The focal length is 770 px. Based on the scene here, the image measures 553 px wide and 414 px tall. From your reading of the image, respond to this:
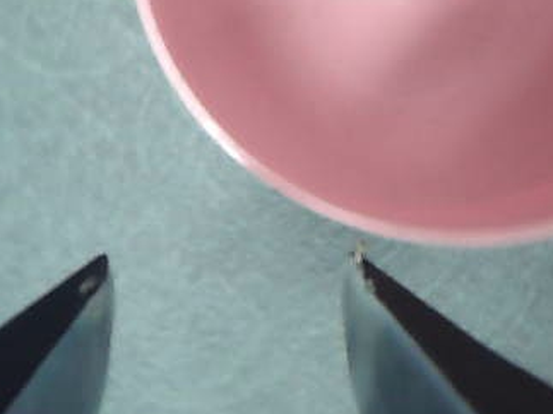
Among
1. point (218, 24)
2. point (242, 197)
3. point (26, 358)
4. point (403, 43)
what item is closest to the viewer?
point (26, 358)

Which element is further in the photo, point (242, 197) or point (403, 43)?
point (242, 197)

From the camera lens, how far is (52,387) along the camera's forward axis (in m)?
0.095

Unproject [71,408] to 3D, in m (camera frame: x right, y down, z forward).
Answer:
(-0.027, 0.027, 0.104)

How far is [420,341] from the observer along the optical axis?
103 millimetres

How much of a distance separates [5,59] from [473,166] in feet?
0.506

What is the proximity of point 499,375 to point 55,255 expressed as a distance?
196 mm

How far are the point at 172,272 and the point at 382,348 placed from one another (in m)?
0.163

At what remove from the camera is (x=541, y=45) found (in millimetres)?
232

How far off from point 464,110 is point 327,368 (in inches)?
4.06

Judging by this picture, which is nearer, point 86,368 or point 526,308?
point 86,368

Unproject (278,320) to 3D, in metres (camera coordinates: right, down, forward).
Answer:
(0.000, 0.039, 0.274)

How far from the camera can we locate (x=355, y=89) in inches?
9.39

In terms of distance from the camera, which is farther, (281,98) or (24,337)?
(281,98)

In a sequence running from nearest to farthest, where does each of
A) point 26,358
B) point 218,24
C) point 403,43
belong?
point 26,358
point 218,24
point 403,43

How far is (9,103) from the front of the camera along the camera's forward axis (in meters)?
0.254

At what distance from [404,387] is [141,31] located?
0.597 feet

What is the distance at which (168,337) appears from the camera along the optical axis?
0.271m

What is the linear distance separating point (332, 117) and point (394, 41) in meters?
0.035

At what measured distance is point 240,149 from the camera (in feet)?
0.575

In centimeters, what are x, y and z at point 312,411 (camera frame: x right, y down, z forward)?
(1.2, 7.1, 27.9)

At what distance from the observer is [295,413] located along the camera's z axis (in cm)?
27.9

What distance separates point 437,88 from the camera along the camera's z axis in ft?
0.788
